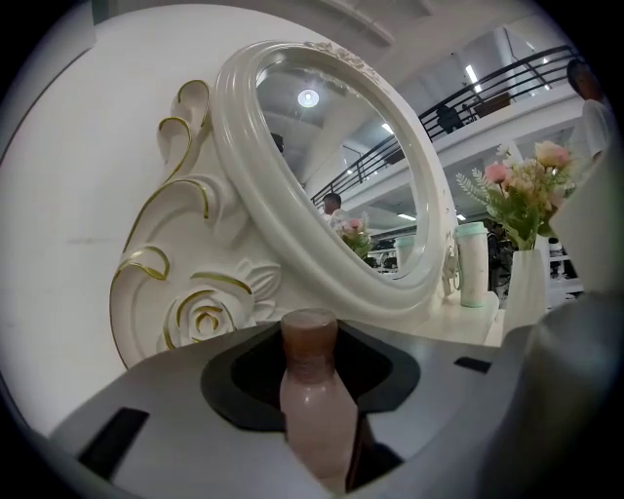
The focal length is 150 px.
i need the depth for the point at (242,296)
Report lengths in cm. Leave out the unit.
9.2
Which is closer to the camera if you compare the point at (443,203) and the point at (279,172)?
point at (279,172)
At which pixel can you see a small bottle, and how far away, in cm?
(314,386), 7.7 cm
